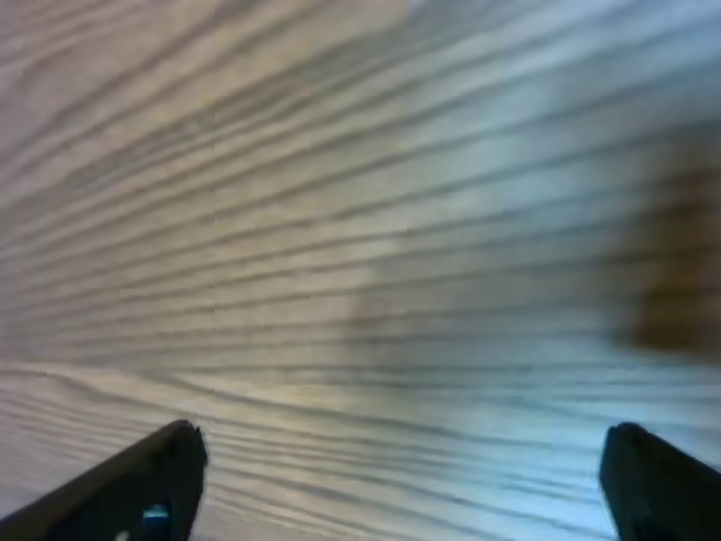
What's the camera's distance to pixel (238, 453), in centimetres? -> Approx. 18.4 centimetres
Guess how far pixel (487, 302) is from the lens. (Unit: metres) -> Approx. 0.124 metres
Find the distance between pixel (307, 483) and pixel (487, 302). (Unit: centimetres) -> Approx. 9.5 centimetres
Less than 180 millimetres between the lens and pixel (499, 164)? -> Yes
